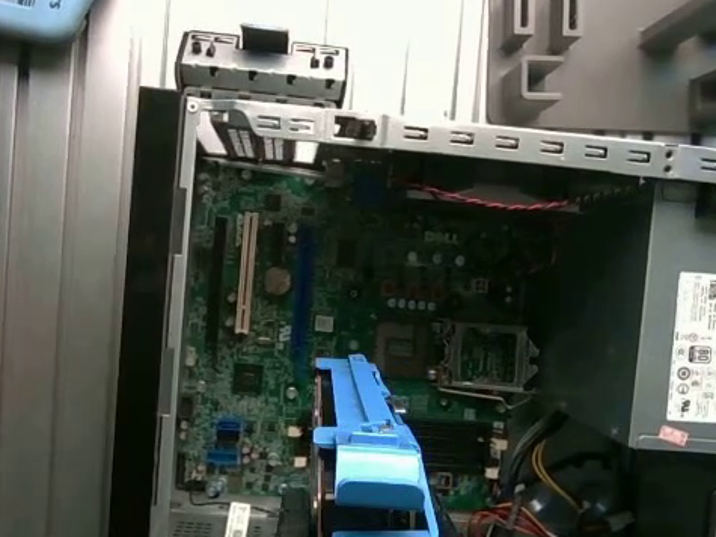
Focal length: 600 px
Which has more distance from the camera: the carrier rail at pixel [365, 500] or the power-supply box at pixel [704, 347]?
Answer: power-supply box
What's the distance from my viewpoint to the surface at [36, 242] (millimetres)? No need to be exact.
Answer: 422
Where along the depth axis is the surface at [115, 272], counting from the camera (millimetres)? No need to be exact.
Answer: 429
Which one is farther, camera-wise: the surface at [183, 156] or the surface at [11, 346]?
Answer: surface at [11, 346]
Distance of the surface at [263, 133] from the lens (millimetres)? No need to be exact.
Answer: 273
What's the depth to the surface at [507, 82] (millimetres)? No need to be exact.
Answer: 442
